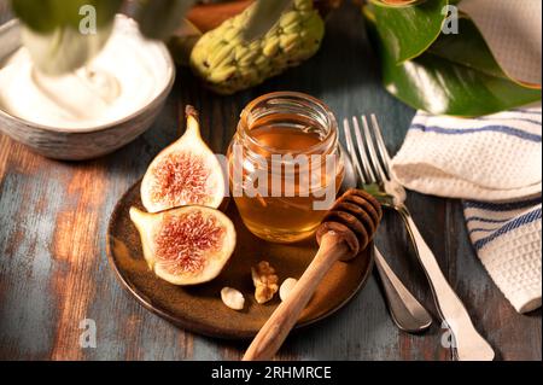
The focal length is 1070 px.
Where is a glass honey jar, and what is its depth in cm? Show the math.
Pixel: (285, 165)
Edges: (279, 241), (291, 92)
Size in pixels = sqrt((291 - 279)^2 + (241 - 92)^2) = 149 px
Physical size ≈ 8.6 cm
Distance from the camera = focal length * physical size / size in pixels = 1070 * 8.6 / 149 = 61.8 cm
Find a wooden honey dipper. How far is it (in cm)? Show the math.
Pixel: (332, 249)
Edges: (254, 360), (371, 196)
Size in pixels = sqrt((371 - 254)^2 + (360 - 196)^2) = 201 px
Physical size ≈ 11.3 cm
Distance from the camera = focal length * physical size / size in pixels = 1070 * 11.3 / 201 = 60.2 cm
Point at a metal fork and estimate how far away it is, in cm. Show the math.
Pixel: (428, 262)
Edges: (354, 117), (479, 359)
Size in pixels = sqrt((479 - 354)^2 + (359 - 117)^2) = 272 px
Physical size ≈ 16.5 cm
Distance from the camera = focal length * physical size / size in pixels = 1070 * 16.5 / 272 = 64.9 cm
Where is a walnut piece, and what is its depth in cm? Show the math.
Pixel: (264, 281)
Edges: (263, 261), (266, 302)
Size in pixels = sqrt((266 - 263)^2 + (302 - 261)^2) = 41 px
Physical size ≈ 2.3 cm
Distance from the camera = focal length * physical size / size in pixels = 1070 * 2.3 / 41 = 60.0 cm
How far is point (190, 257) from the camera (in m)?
0.60
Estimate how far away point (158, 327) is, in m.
0.60
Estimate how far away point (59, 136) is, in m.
0.64
